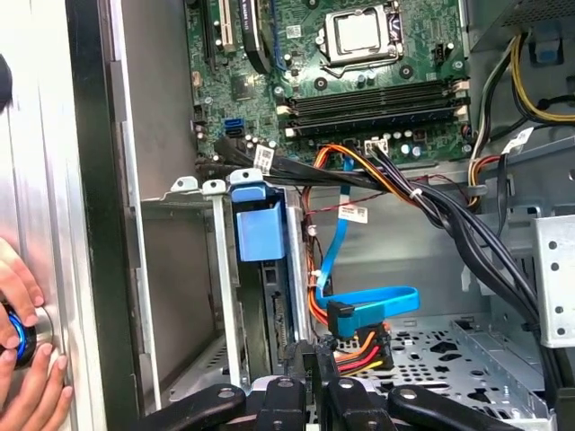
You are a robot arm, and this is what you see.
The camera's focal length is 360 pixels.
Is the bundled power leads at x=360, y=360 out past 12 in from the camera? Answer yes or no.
No.

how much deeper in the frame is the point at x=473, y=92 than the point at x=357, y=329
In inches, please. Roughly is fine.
5 in.

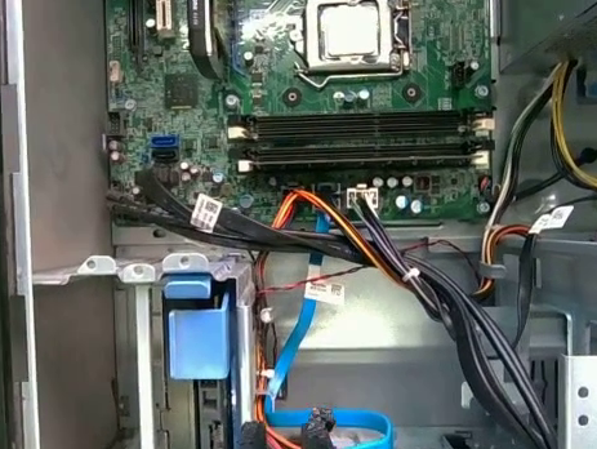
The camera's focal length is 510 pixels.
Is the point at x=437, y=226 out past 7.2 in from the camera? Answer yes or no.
Yes.

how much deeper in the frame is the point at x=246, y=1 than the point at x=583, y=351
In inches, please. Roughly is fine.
4 in.

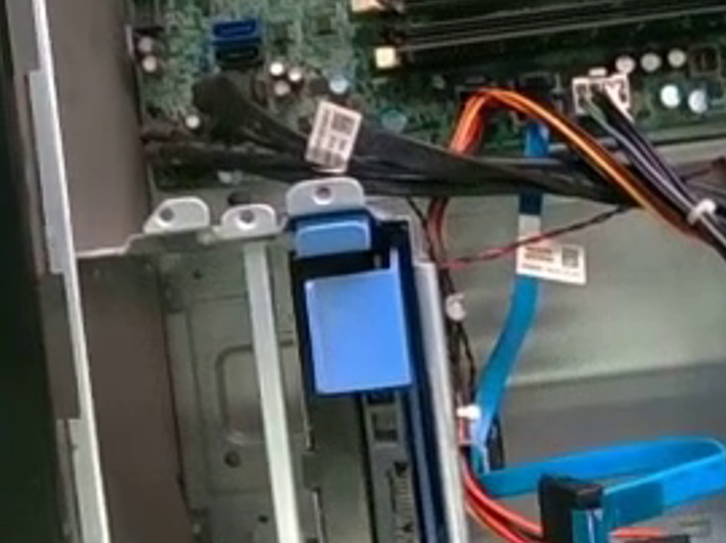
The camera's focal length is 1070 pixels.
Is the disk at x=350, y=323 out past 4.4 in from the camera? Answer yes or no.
Yes.

